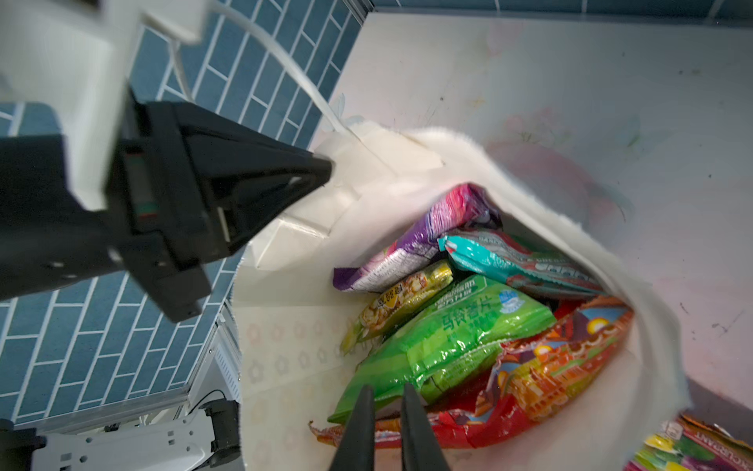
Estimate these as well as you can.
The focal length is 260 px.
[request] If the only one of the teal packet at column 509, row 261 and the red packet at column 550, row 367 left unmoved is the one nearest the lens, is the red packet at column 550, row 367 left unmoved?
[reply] yes
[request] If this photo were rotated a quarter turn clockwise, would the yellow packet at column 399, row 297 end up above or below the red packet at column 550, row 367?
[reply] above
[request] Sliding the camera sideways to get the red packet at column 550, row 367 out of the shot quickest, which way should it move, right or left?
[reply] left
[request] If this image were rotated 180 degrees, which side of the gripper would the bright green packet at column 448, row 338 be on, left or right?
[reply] left
